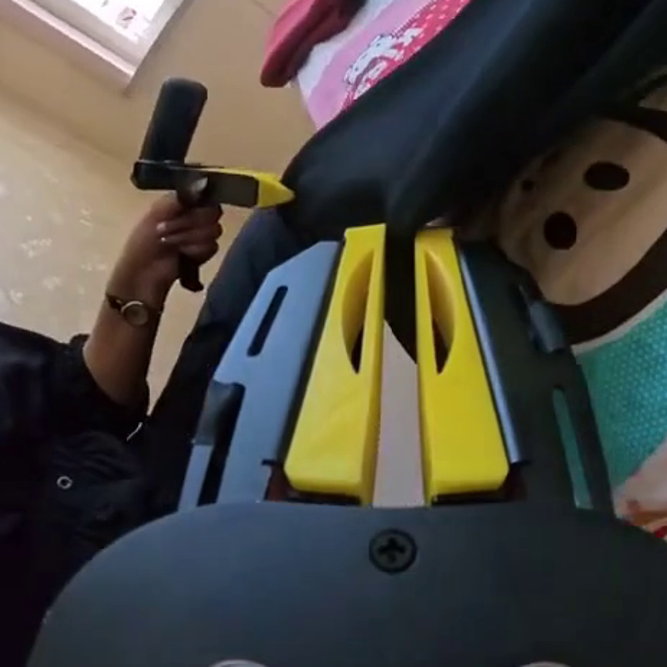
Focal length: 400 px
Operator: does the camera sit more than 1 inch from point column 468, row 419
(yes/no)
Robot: Yes.
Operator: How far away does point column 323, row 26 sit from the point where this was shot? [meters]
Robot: 0.510 meters.
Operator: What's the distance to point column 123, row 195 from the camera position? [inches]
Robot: 49.3 inches.
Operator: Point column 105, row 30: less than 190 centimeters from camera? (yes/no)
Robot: Yes.
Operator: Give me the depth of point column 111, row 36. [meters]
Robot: 1.078 meters.
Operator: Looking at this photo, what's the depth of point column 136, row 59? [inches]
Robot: 43.7 inches.
